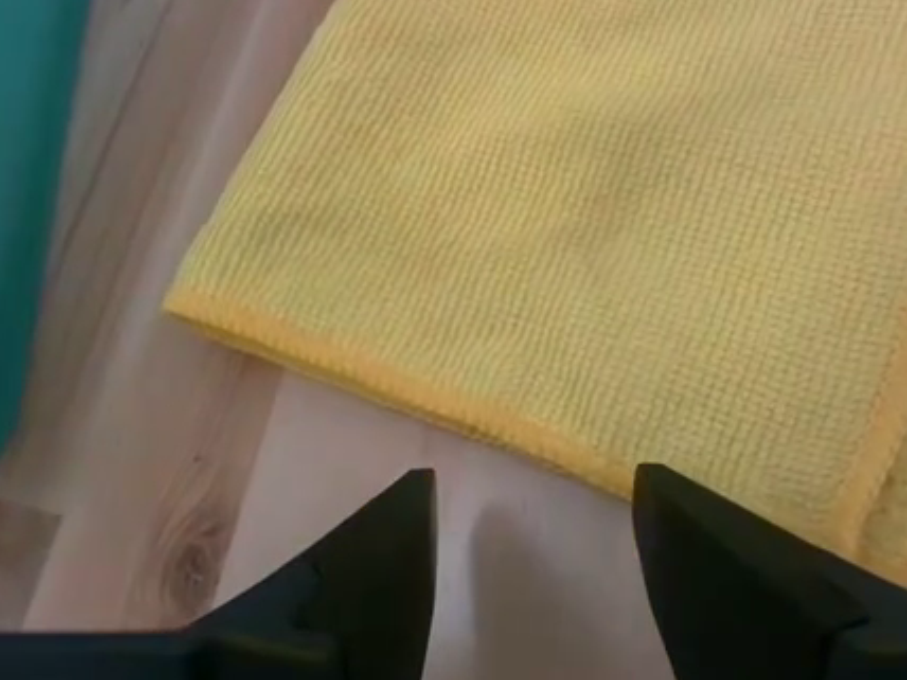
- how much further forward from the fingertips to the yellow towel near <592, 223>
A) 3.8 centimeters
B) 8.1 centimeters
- A
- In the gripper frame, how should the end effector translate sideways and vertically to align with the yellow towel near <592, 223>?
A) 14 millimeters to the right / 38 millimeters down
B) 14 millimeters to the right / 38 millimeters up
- B
